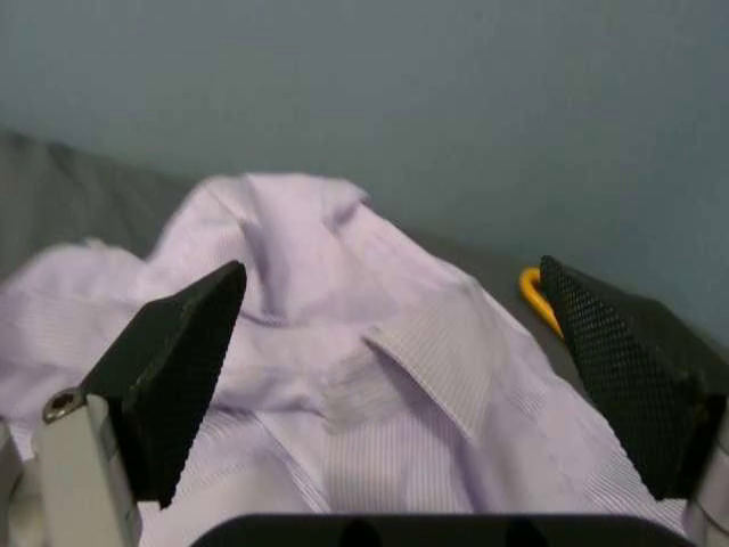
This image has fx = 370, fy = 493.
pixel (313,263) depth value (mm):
317
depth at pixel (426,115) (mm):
440
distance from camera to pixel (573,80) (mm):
403
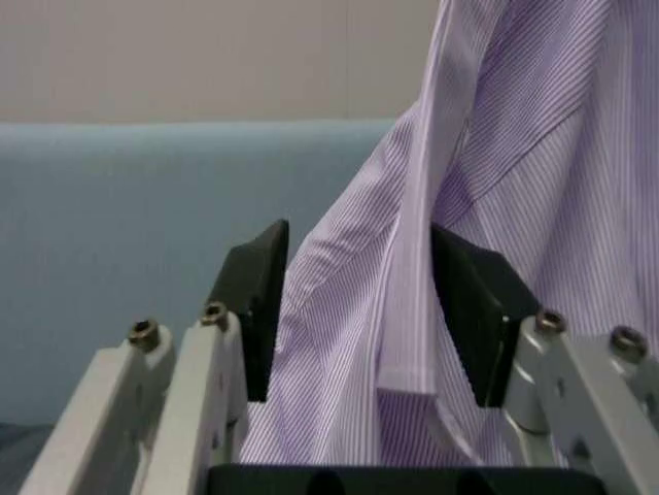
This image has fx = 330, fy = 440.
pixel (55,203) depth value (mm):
517
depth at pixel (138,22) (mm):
581
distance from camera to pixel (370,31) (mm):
576
